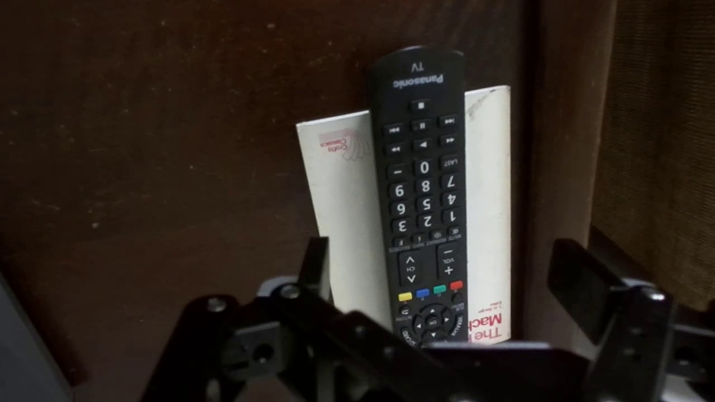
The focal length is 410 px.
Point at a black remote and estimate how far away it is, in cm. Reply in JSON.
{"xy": [415, 85], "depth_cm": 19.9}
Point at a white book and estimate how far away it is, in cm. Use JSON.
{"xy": [333, 137], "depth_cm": 22.5}
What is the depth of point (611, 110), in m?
0.506
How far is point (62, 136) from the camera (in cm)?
20.1
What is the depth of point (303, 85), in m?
0.217
